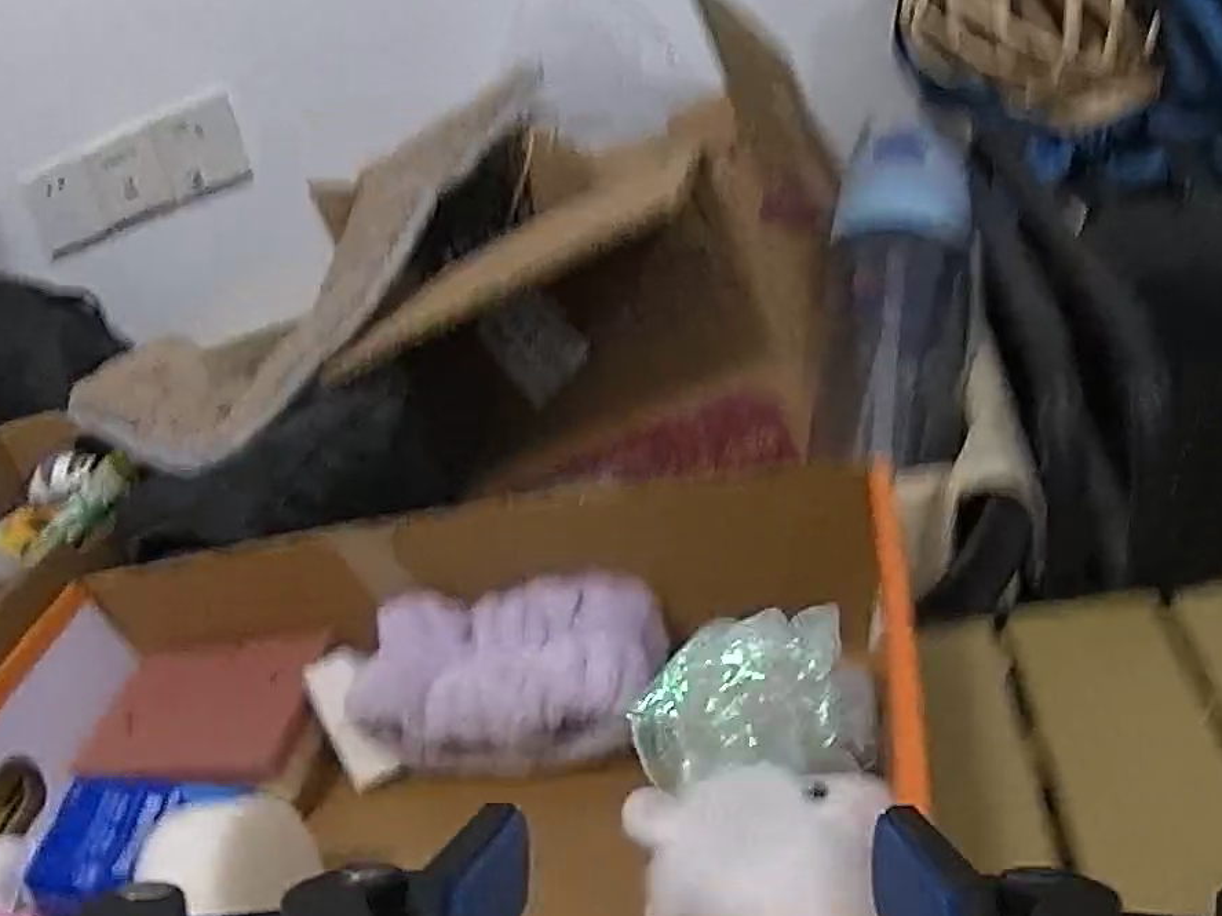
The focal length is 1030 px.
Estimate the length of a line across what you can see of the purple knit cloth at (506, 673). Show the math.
Actual size: about 5.9 cm
Edges: (496, 594), (519, 771)
Size in the image = sqrt((519 - 496)^2 + (771 - 594)^2) = 178 px
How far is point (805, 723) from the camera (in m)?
0.246
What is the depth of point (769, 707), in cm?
25.0
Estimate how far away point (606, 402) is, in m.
0.501
